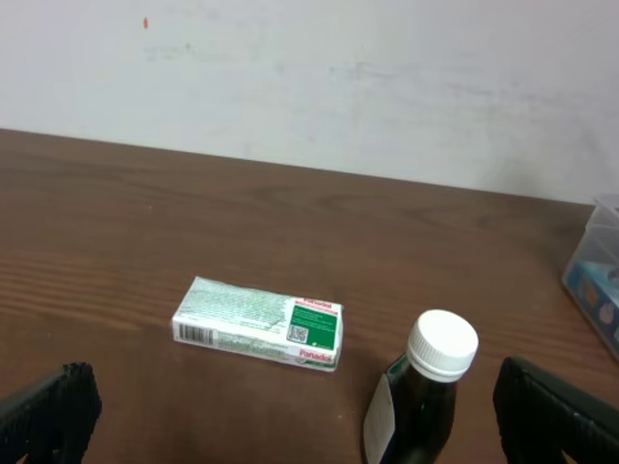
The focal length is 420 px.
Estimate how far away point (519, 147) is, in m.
0.590
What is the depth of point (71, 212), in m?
0.453
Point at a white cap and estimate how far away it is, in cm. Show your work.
Pixel: (442, 346)
Endpoints: (426, 377), (457, 314)
Apparent size = sqrt((457 - 426)**2 + (377 - 314)**2) = 70 px
Actual size ~ 3.4 cm
Distance from the camera = focal length * actual size / apparent size = 420 * 3.4 / 70 = 20.4 cm
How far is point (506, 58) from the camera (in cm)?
52.9
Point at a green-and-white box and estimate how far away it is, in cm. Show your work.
Pixel: (262, 324)
Endpoints: (178, 308), (341, 339)
Apparent size = sqrt((341 - 178)**2 + (339 - 308)**2) = 166 px
Actual size ~ 12.1 cm
Distance from the camera = focal length * actual size / apparent size = 420 * 12.1 / 166 = 30.6 cm
